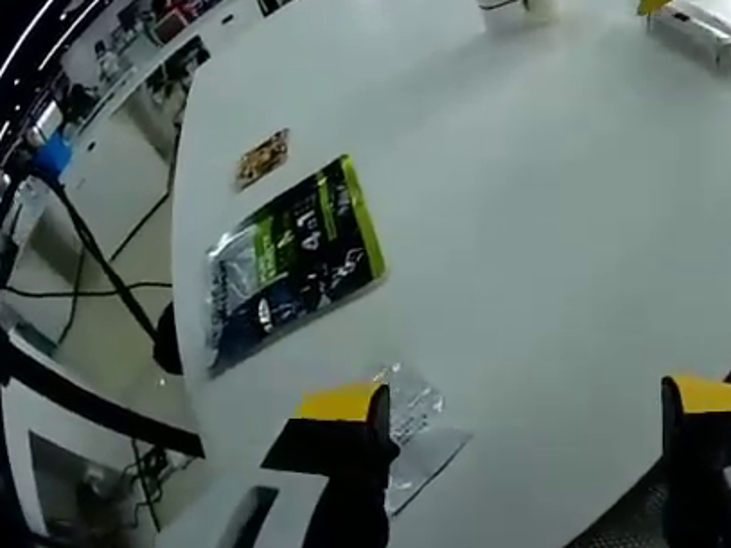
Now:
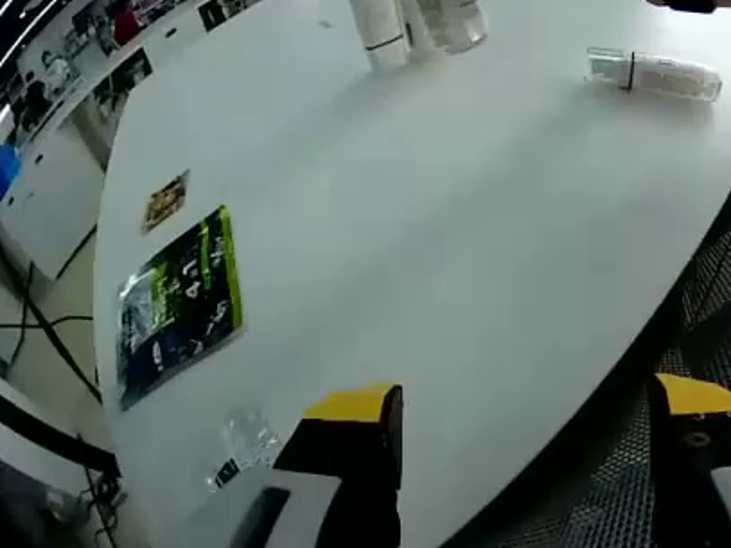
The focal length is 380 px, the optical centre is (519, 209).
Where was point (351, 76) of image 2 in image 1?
[460, 38]
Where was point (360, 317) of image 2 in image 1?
[529, 256]
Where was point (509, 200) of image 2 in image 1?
[661, 147]
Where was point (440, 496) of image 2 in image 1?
[630, 434]
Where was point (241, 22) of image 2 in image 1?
out of view
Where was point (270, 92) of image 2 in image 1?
[372, 53]
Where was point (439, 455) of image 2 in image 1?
[628, 390]
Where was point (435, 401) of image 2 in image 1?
[621, 335]
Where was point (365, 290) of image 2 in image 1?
[531, 229]
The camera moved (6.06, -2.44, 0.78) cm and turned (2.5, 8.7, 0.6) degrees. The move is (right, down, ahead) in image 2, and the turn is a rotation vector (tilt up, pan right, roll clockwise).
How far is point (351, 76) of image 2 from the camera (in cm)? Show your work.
In image 1: (460, 38)
Lens distortion: too large to triangulate
Estimated depth ≈ 35.2 cm
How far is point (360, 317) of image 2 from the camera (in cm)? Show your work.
In image 1: (529, 256)
Lens distortion: too large to triangulate
Estimated depth ≈ 18.3 cm
